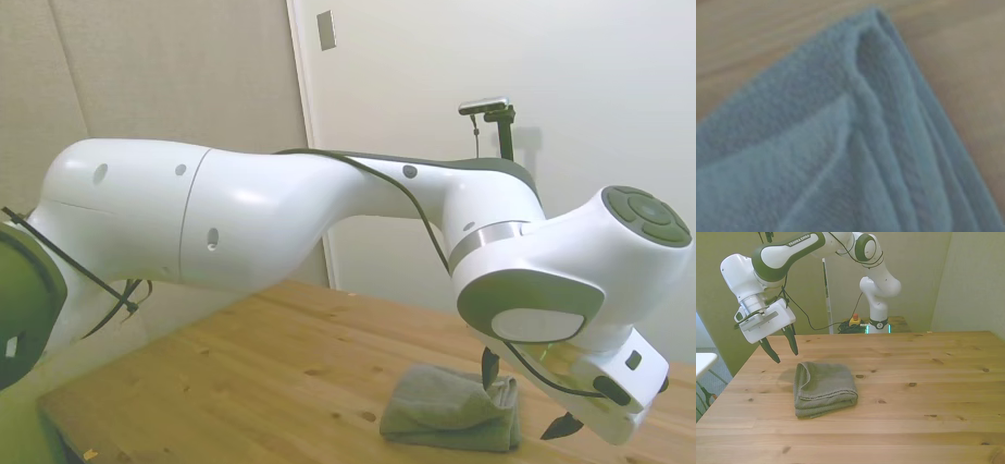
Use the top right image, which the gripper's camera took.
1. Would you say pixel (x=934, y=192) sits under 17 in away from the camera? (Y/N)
Y
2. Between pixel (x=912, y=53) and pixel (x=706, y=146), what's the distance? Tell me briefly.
Around 3.8 in.
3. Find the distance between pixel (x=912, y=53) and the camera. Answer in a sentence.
Its depth is about 11.8 in.
